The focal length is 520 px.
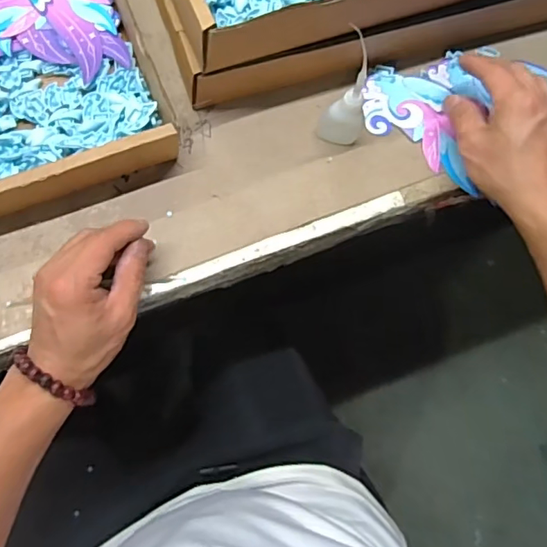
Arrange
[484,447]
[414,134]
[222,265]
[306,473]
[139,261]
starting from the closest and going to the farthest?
[139,261], [222,265], [414,134], [306,473], [484,447]

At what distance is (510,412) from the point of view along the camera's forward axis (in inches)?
45.28

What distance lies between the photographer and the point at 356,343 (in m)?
1.112

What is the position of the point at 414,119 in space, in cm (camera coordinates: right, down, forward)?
(12.1, -13.9, 47.1)

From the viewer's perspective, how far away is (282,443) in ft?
1.842

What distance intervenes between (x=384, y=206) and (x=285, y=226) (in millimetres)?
86

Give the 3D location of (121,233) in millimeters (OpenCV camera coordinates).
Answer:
(-104, -28, 346)

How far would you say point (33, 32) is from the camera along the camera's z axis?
16.12 inches

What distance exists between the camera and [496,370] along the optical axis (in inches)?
45.85

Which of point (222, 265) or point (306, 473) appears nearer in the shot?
point (222, 265)

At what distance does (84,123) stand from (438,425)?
97.0 cm

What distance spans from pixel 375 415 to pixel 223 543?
779mm

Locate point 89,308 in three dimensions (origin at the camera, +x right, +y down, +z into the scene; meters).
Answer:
(-0.118, 0.021, 0.328)

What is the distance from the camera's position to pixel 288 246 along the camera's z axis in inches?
17.05

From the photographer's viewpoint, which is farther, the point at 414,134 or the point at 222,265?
the point at 414,134

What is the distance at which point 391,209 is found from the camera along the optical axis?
1.501 feet

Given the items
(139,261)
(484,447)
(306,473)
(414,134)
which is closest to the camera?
(139,261)

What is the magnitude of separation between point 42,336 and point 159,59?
0.271 m

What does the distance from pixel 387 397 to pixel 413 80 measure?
0.778 metres

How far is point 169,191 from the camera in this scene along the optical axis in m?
0.426

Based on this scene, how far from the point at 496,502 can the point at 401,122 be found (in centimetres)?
88.3

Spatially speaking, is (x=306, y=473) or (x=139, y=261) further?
(x=306, y=473)

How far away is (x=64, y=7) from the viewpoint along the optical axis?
0.419 m
